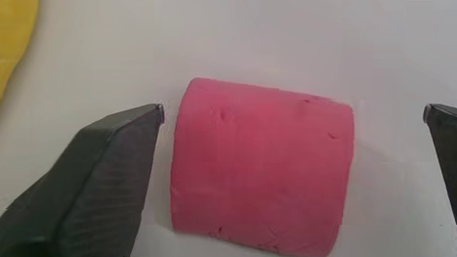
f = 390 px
### Can I get the width of the small pink block in cm? Roughly is fine. Return JSON.
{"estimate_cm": 4}

### Depth estimate for the small pink block, please. Answer in cm. Roughly is fine. Return JSON.
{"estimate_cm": 9}

